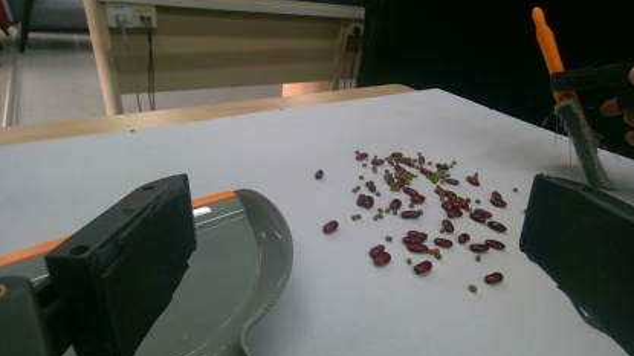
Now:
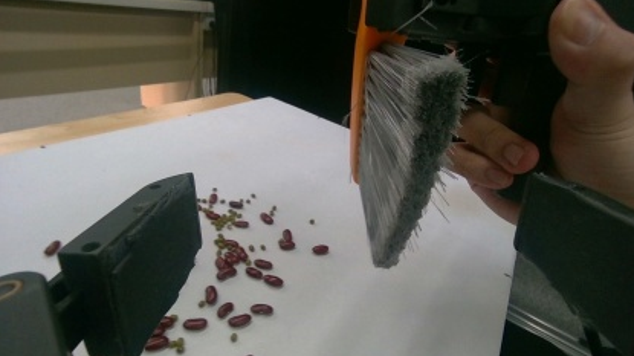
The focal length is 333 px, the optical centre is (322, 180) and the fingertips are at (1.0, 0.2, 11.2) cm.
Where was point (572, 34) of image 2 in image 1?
out of view
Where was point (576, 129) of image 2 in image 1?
out of view
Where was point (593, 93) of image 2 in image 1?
out of view
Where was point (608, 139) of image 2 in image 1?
out of view
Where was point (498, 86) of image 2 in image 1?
out of view
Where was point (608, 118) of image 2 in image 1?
out of view
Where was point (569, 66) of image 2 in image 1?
out of view
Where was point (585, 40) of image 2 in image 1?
out of view
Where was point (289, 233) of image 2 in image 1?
[498, 194]
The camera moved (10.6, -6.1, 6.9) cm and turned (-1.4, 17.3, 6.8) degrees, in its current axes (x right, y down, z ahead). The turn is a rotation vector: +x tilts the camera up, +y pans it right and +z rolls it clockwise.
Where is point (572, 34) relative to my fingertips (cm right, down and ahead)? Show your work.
In image 1: out of view, so can't triangulate
Depth by eye ≈ 11.8 cm
Right of the camera = (x - centre x) * depth / focal length = (572 - 322) * 11.8 / 333 = 8.9 cm
Down from the camera = (y - centre y) * depth / focal length = (34 - 180) * 11.8 / 333 = -5.2 cm
Offset = (right, down, depth) - fingertips = (8.9, -5.2, 11.8) - (1.0, 0.2, 11.2) = (7.9, -5.4, 0.6) cm
If I closed now, would that point be between the fingertips? no
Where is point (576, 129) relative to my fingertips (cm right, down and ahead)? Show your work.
In image 1: out of view, so can't triangulate
Depth by eye ≈ 15.0 cm
Right of the camera ≈ 11.6 cm
Down from the camera ≈ -2.3 cm
Offset = (right, down, depth) - fingertips = (11.6, -2.3, 15.0) - (1.0, 0.2, 11.2) = (10.6, -2.5, 3.8) cm
If I closed now, would that point be between the fingertips? no
